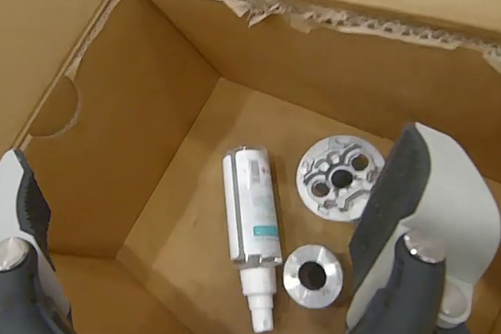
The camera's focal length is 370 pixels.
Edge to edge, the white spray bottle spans 39 mm.
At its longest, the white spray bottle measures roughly 135 mm.
